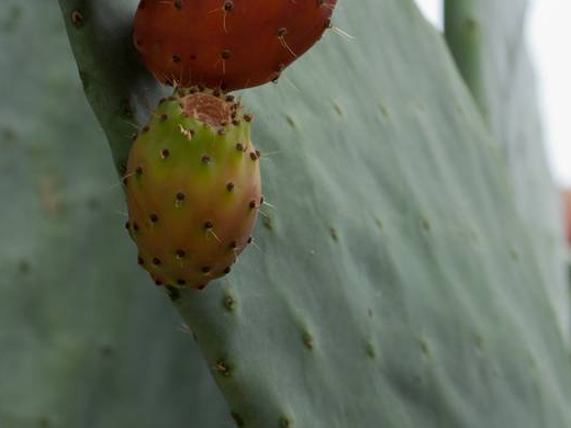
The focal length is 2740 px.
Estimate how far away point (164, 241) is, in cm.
73.0
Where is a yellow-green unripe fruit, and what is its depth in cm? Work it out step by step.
Position in the image: (192, 189)
Opposite edges: (180, 286), (204, 88)
Span in the image = sqrt((204 - 180)^2 + (286 - 88)^2) = 199 px
True span: about 5.3 cm
Depth = focal length * true span / span in the image = 2740 * 5.3 / 199 = 73.0 cm
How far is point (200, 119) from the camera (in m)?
0.735
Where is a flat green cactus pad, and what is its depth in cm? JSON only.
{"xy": [389, 304], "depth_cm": 85.5}
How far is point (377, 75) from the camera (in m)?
0.898
